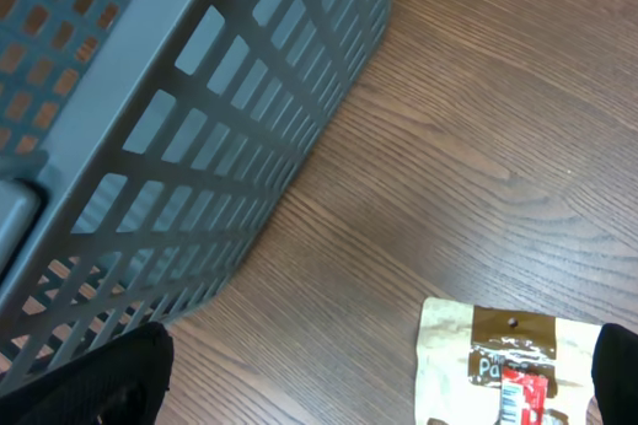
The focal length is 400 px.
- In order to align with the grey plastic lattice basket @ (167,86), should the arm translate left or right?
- left
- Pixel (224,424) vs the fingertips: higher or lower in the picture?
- lower
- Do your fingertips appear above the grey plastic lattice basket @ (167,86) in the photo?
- no
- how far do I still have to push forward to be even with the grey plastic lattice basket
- 7.6 cm
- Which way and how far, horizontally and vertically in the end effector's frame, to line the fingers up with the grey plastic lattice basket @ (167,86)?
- 7.5 cm left / 4.8 cm up
